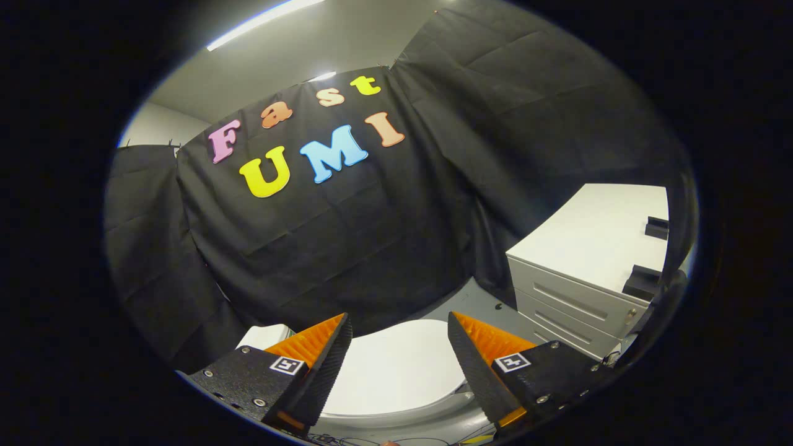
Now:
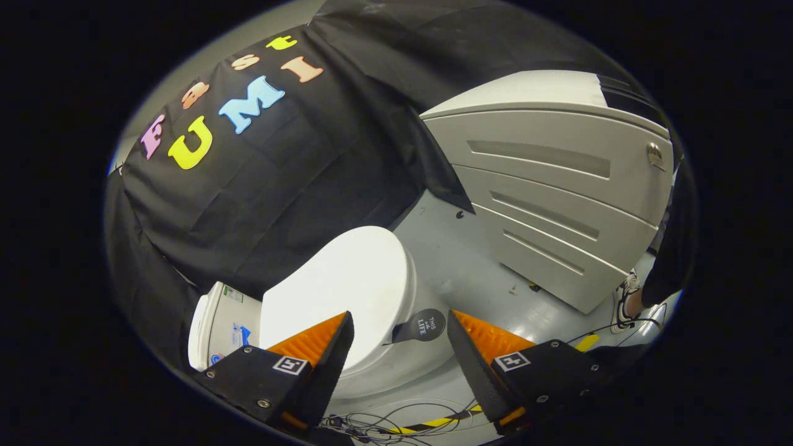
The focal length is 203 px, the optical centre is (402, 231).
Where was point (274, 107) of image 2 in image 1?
[356, 167]
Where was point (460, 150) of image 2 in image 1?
[526, 284]
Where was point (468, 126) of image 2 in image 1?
[538, 275]
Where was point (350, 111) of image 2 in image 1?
[423, 192]
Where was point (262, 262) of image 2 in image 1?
[306, 308]
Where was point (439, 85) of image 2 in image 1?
[509, 184]
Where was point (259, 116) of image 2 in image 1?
[340, 172]
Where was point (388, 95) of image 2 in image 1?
[460, 184]
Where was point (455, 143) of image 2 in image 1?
[524, 279]
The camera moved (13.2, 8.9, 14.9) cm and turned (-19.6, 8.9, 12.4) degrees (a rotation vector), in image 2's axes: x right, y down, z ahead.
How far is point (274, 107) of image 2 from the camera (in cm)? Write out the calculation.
In image 1: (356, 167)
Lens distortion: too large to triangulate
Depth ≈ 72.6 cm
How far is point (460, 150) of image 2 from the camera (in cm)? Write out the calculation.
In image 1: (526, 284)
Lens distortion: too large to triangulate
Depth ≈ 30.0 cm
